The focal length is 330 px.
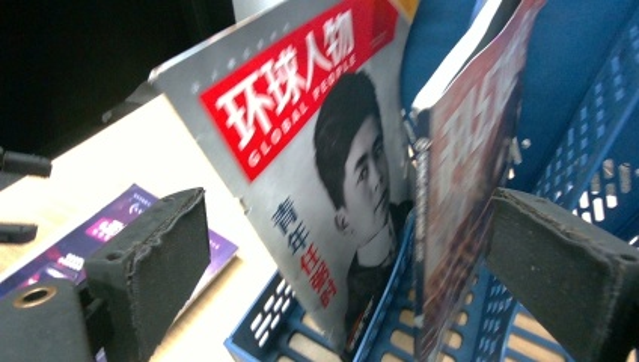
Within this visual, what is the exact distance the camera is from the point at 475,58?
12.6 centimetres

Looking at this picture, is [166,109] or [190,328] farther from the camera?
[166,109]

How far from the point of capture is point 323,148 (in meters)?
0.212

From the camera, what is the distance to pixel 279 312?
292 mm

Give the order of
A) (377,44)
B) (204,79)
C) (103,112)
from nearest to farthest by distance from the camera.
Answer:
(204,79), (377,44), (103,112)

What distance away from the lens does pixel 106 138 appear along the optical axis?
1.822 ft

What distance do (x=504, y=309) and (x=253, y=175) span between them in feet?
0.698

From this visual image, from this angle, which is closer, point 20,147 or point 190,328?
point 190,328

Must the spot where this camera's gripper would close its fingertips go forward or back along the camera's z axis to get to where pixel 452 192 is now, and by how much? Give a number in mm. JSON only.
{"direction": "forward", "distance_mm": 36}

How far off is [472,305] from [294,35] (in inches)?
11.50

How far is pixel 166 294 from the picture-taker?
73 mm

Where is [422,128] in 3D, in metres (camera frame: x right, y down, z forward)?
(0.034, -0.017, 0.105)

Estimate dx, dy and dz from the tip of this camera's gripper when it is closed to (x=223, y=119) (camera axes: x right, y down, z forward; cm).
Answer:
(-5.1, -3.4, 3.4)

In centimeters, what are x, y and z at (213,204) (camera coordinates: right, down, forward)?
(-14.0, 3.2, 43.7)

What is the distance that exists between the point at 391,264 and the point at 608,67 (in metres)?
0.225

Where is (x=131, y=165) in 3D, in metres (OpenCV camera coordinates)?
(-0.287, -0.024, 0.502)

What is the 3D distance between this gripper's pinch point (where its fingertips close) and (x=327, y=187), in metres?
0.107

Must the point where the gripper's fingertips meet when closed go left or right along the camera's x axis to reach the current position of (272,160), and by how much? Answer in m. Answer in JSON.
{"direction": "left", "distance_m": 0.033}

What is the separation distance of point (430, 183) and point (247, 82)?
0.312 ft

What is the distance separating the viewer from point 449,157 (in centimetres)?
13.1

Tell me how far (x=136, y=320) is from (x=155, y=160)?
0.499 m

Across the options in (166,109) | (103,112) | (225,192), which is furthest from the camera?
(103,112)

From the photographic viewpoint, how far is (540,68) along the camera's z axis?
9.64 inches

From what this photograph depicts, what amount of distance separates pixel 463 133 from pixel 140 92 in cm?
198.6

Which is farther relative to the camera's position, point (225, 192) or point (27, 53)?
point (27, 53)

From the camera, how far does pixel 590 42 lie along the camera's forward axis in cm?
22.1

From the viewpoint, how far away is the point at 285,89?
0.580ft
